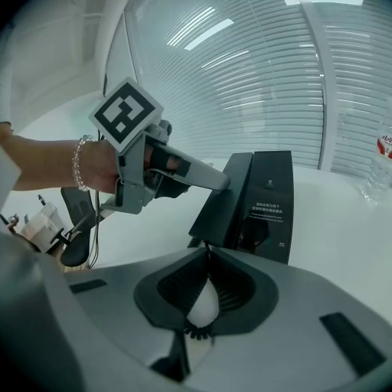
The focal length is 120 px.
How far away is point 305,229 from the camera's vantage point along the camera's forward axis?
0.144 m

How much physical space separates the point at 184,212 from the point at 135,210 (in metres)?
0.156

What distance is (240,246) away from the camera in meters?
0.125

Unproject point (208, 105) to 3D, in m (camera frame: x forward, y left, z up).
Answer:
(0.429, -0.043, 0.395)

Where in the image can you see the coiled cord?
[196,331]

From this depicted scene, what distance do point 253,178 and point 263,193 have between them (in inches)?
1.20

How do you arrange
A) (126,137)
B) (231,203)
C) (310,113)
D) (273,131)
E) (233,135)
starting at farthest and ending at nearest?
(233,135) > (273,131) > (310,113) > (231,203) > (126,137)

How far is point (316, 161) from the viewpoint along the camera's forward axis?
0.807 ft

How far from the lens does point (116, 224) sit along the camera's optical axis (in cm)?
36.7

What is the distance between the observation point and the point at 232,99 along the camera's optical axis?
341 mm

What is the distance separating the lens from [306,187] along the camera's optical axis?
20.5cm

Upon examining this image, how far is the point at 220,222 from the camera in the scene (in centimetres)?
14.1

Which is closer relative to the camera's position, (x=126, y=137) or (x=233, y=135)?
(x=126, y=137)

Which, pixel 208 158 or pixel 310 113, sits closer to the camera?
pixel 310 113

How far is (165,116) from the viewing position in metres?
0.676

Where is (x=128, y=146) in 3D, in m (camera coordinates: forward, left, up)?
(0.102, 0.066, 0.047)

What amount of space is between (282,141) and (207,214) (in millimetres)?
378

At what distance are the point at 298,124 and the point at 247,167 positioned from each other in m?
0.289
